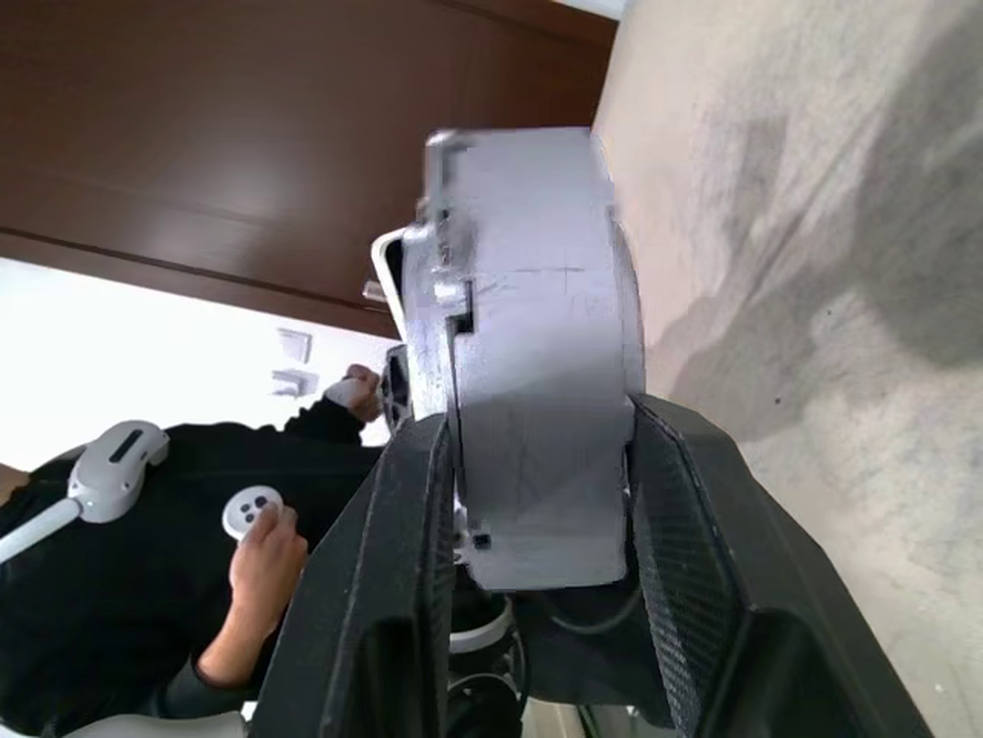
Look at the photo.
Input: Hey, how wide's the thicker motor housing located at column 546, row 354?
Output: 0.038 m, roughly.
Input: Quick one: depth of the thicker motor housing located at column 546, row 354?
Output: That's 0.092 m.
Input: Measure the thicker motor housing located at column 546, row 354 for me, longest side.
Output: Around 0.082 m, longest side.
